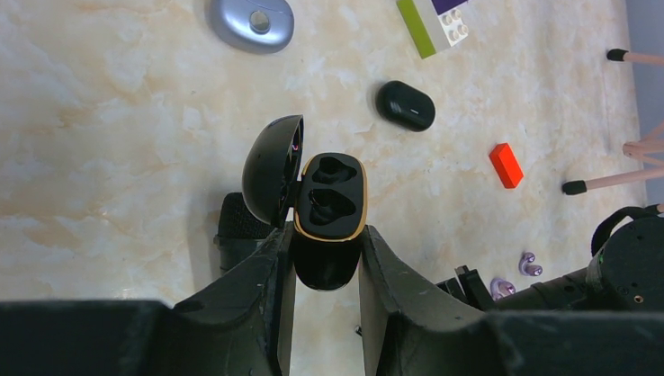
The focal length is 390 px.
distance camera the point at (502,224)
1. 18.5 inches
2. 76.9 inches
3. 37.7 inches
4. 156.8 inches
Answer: 1
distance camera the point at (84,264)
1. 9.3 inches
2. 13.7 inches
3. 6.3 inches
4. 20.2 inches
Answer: 1
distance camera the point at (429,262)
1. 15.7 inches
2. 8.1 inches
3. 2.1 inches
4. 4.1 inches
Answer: 1
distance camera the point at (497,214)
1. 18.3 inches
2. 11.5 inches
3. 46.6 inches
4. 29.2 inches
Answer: 1
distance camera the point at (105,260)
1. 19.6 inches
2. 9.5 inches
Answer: 2
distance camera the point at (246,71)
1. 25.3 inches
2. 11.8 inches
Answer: 2
